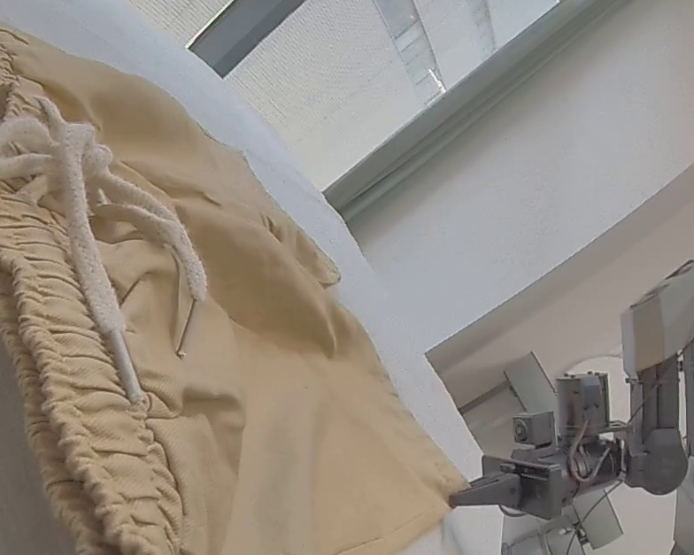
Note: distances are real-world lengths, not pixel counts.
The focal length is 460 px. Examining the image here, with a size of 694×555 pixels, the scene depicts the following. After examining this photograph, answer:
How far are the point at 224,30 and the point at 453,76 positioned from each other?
1162 millimetres

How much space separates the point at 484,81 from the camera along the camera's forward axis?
207.9cm

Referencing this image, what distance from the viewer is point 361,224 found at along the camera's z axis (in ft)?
7.52

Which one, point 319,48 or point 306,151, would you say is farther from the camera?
point 306,151

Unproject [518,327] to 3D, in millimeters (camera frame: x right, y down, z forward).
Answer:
(935, 239, 2589)

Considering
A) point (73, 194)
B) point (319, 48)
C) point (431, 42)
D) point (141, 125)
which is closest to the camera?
point (73, 194)

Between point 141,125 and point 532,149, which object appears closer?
point 141,125

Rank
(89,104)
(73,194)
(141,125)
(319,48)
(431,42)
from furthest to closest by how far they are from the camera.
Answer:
1. (431,42)
2. (319,48)
3. (141,125)
4. (89,104)
5. (73,194)

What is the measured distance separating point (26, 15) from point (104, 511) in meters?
0.44

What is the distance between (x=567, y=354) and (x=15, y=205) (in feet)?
9.14

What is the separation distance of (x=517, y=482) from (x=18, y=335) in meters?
0.51

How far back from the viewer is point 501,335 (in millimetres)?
2635

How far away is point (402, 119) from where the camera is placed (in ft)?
7.12

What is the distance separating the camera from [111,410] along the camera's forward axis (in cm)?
8.3

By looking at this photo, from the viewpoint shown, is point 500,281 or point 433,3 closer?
point 433,3

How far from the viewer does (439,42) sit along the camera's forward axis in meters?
1.95

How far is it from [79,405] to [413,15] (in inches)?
78.39

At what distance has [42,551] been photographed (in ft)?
0.28

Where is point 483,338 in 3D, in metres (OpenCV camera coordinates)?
(0.709, 0.291, 2.456)

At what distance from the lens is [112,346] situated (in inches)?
3.72

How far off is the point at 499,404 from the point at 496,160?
119.3cm

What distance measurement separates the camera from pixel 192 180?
0.791ft

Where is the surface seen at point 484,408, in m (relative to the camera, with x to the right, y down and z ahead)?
(0.756, 0.656, 2.480)
